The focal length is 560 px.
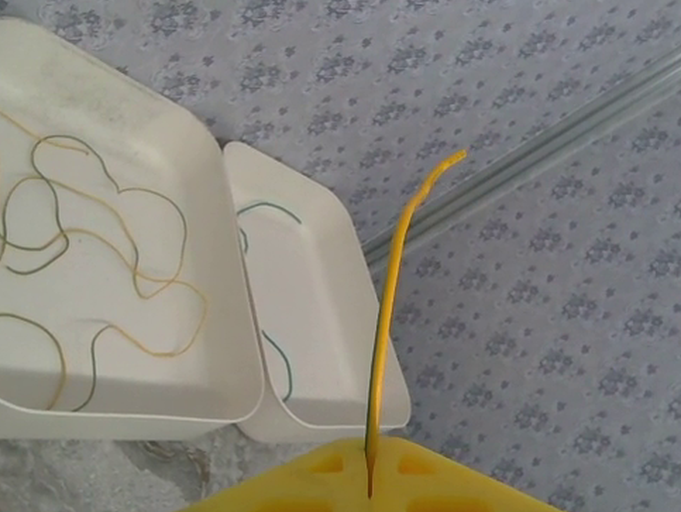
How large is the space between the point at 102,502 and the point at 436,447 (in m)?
0.56

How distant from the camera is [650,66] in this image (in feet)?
2.52

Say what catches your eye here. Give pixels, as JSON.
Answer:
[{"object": "yellow cable", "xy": [389, 291]}]

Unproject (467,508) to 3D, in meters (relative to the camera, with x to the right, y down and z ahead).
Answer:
(0.016, 0.032, 0.070)

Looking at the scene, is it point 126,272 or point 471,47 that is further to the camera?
point 471,47

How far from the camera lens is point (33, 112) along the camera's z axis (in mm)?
551

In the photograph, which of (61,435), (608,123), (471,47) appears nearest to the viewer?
(61,435)

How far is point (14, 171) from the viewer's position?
50.1 centimetres

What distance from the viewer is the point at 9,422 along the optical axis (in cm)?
34.8

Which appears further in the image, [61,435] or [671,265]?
[671,265]

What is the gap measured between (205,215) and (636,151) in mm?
612

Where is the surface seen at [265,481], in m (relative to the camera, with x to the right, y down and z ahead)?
(-0.010, 0.031, 0.075)

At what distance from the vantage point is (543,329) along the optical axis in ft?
2.64

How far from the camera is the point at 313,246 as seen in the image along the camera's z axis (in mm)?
847

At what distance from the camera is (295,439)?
57.0 centimetres

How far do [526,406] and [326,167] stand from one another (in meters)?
0.45

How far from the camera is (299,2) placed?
555 millimetres

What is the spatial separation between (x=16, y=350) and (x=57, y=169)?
0.20m
